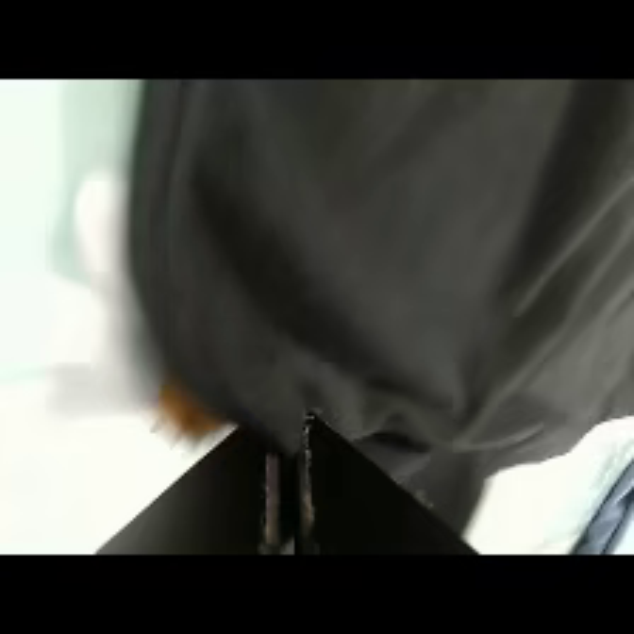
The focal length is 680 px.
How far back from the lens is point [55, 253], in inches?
Around 4.8in.
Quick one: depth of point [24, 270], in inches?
Close to 4.7in.
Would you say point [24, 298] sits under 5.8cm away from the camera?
no
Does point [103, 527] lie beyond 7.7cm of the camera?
yes
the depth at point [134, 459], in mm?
Looks like 164mm.
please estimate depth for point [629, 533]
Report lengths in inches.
About 27.2in.
